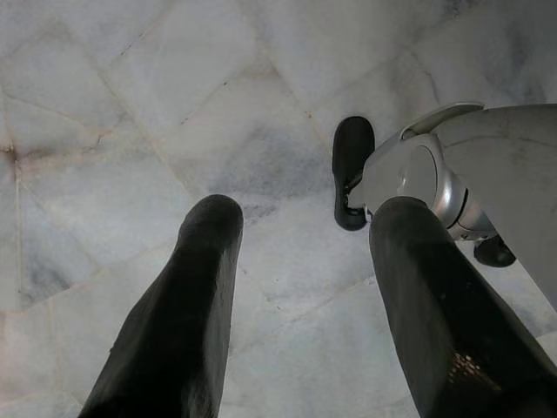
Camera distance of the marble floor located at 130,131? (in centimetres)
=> 58.7
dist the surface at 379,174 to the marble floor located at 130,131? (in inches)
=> 17.2
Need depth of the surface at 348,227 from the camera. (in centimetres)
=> 58.9
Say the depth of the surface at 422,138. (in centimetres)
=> 25.2
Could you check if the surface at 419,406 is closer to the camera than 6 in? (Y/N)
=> Y
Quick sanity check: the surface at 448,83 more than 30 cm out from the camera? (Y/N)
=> Y
